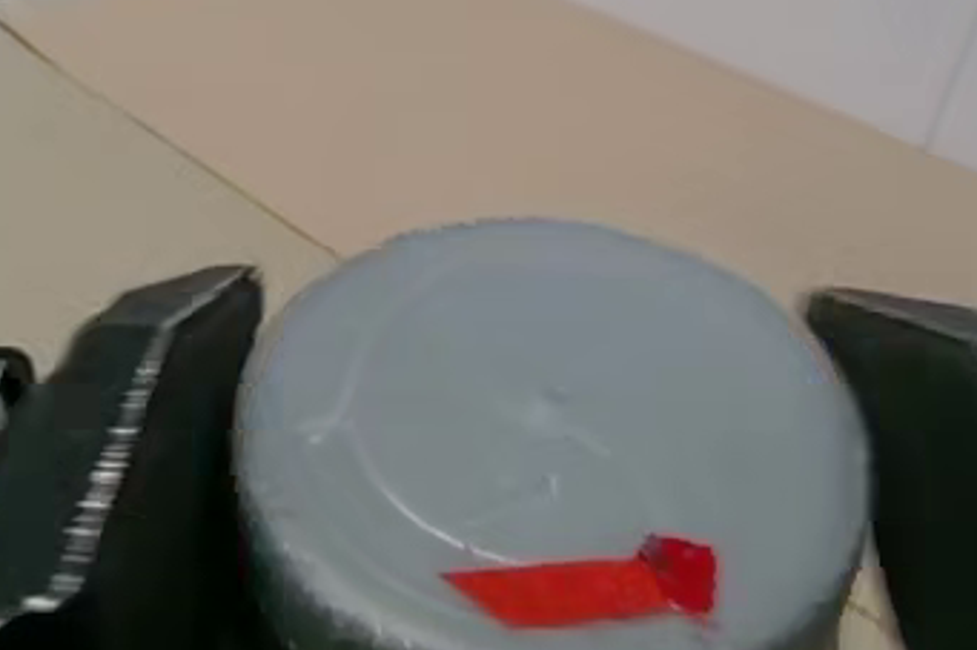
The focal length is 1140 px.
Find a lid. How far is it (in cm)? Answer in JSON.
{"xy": [551, 442], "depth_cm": 7.6}
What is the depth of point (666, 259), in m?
0.094
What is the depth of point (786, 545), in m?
0.071
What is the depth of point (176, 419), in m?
0.072
